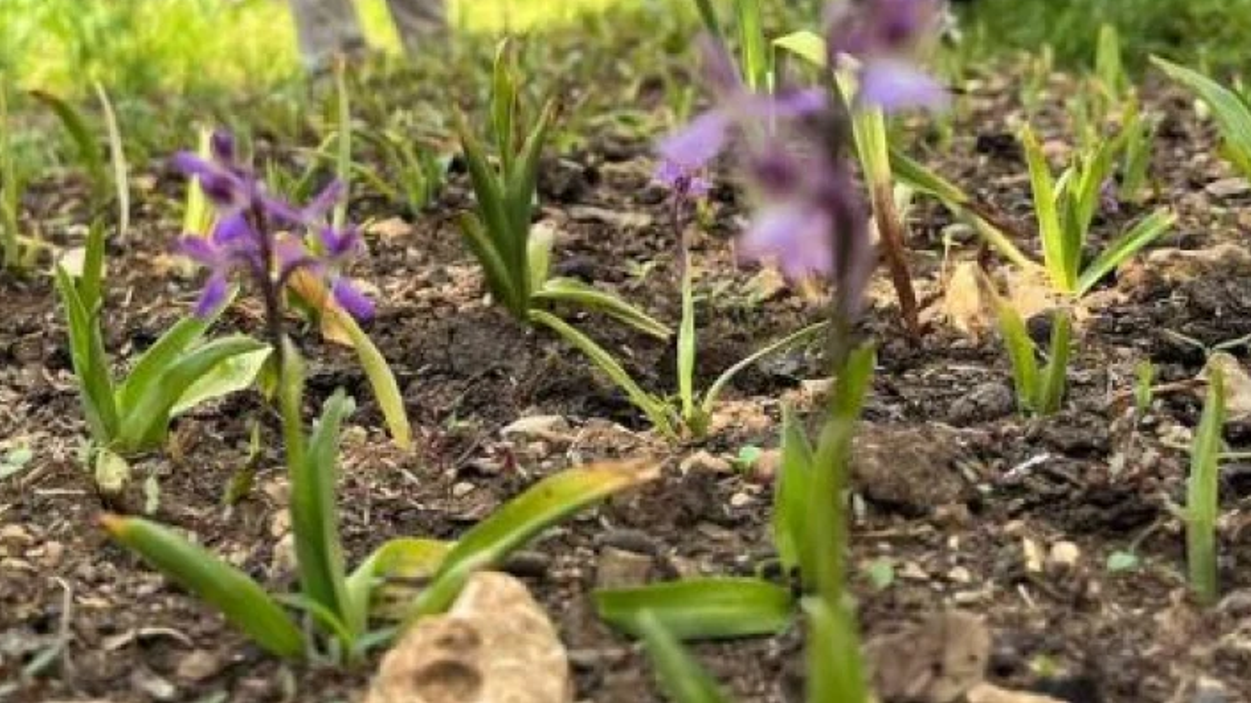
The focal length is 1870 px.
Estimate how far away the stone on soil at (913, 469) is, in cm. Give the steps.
Edge pixels: (851, 477), (962, 478)
Real span ≈ 6.6 cm
Span in pixels = √((962 − 851)² + (478 − 477)²) = 111 px
Distance = focal length × real span / span in pixels = 1870 × 6.6 / 111 = 111.2 cm
